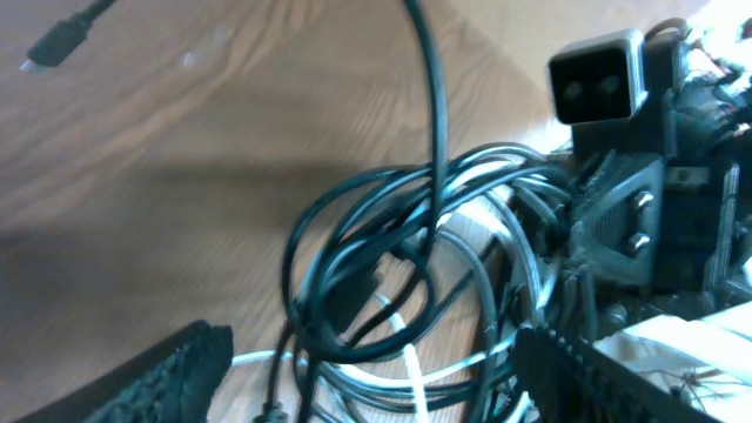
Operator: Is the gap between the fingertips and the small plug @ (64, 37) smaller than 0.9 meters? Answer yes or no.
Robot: Yes
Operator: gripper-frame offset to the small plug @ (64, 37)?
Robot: Left 0.273 meters, up 0.064 meters and forward 0.288 meters
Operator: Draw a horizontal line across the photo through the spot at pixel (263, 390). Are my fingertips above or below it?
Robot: Above
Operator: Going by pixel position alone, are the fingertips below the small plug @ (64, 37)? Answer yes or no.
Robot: Yes
